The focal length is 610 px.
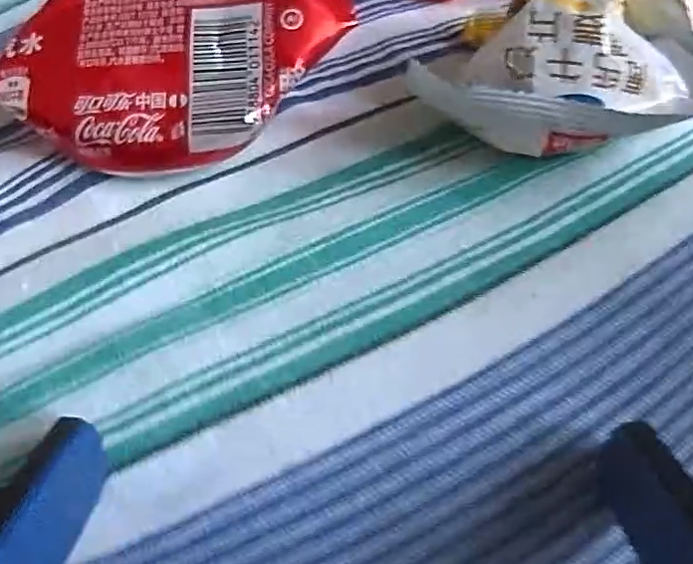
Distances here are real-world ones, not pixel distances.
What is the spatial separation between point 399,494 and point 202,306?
59 mm

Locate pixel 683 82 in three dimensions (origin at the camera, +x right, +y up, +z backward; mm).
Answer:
(94, 54, -146)

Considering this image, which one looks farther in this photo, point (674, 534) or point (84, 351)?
point (84, 351)

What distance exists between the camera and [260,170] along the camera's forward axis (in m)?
0.157

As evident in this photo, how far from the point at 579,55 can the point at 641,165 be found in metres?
0.045

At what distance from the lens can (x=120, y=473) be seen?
0.373ft

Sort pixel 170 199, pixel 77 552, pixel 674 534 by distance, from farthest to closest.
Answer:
1. pixel 170 199
2. pixel 77 552
3. pixel 674 534

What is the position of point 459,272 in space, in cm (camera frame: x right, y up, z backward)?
(2.6, 0.2, -13.9)

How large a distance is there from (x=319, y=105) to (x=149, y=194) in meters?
0.054

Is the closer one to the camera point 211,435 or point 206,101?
point 211,435

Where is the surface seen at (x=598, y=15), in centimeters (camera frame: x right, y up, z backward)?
(6.1, 6.3, -12.9)

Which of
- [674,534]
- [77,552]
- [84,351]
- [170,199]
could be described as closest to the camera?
[674,534]

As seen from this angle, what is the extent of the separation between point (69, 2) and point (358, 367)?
12.0 cm

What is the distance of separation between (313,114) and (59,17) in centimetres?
7.6

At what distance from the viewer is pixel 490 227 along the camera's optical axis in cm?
14.6

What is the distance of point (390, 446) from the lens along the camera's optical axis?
11.7cm

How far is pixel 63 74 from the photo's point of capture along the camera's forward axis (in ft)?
0.458

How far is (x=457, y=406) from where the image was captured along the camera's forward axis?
4.79 inches

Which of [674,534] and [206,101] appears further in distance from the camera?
[206,101]

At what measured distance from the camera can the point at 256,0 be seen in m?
0.143

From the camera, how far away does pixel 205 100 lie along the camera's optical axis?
5.69 inches

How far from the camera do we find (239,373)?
0.414 feet

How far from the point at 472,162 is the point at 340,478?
0.291 feet
